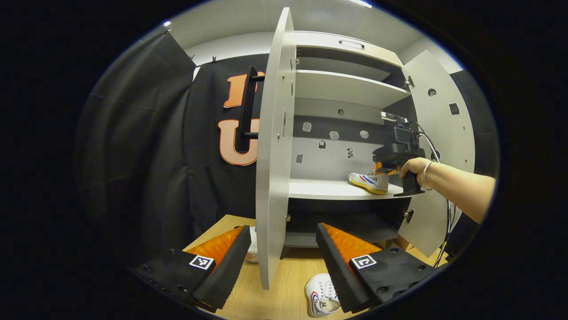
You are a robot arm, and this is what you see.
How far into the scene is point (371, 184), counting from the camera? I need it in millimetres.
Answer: 369 mm
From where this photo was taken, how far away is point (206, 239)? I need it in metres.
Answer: 0.477 m
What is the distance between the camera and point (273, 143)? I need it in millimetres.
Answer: 142 mm
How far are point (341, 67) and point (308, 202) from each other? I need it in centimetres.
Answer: 76.5 cm
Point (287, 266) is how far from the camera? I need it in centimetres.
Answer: 37.3 cm
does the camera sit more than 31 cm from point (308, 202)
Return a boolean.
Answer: true
